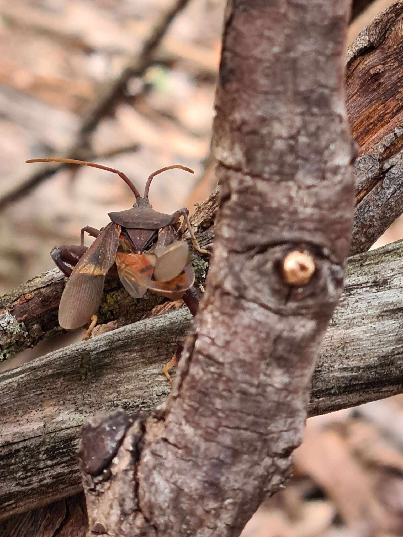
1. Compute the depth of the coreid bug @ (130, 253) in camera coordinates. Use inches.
4.7 in
